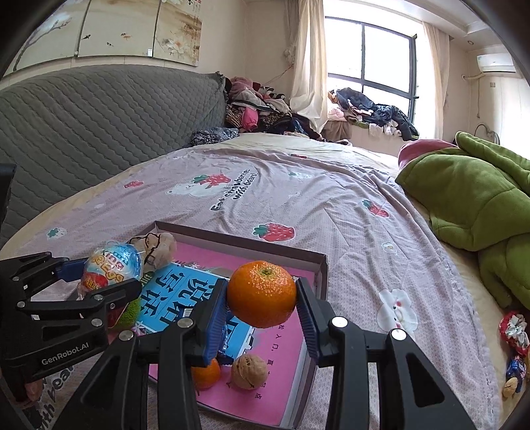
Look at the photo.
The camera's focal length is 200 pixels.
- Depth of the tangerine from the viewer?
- From where the picture was taken, the tangerine is about 0.101m away.
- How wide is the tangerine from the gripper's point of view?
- Side to side, the width of the tangerine is about 0.039m.
